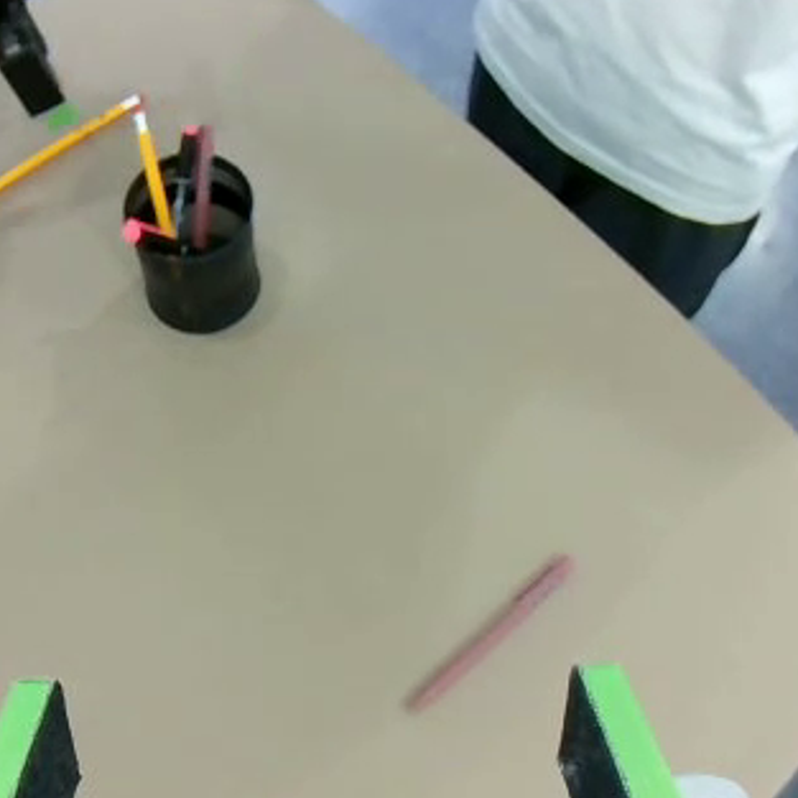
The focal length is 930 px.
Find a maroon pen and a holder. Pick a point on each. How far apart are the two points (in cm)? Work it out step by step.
Maroon pen: pixel (488, 633), depth ≈ 56.3 cm
Holder: pixel (202, 271), depth ≈ 57.1 cm
Difference in the image plane ≈ 28.7 cm
Depth difference = 57.1 − 56.3 = 0.8 cm
Distance = √(difference in the image plane² + depth difference²) = √(28.7² + 0.8²) = 28.7 cm
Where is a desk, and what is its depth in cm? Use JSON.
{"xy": [253, 460], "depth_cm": 60.7}
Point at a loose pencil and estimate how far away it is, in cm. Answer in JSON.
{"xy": [44, 156], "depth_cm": 69.4}
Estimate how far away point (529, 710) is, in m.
0.545
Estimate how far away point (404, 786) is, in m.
0.530
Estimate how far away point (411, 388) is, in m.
0.624
